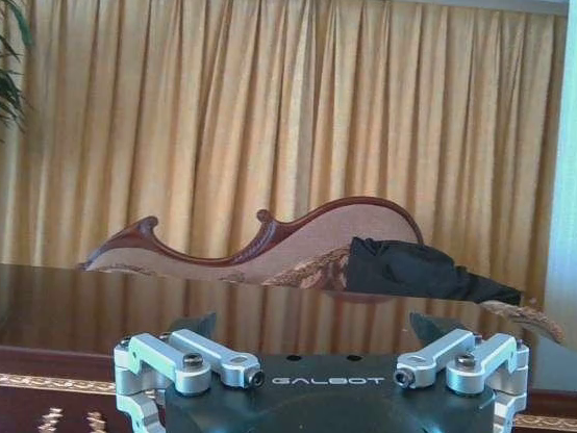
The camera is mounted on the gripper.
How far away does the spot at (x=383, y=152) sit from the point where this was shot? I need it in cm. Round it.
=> 258 cm
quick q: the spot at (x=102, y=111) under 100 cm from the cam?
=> No
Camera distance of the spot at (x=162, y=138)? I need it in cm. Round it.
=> 255 cm
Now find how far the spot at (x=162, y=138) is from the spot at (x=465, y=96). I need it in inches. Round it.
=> 75 in
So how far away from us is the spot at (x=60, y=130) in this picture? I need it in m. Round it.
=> 2.54 m
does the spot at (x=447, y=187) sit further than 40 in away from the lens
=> Yes
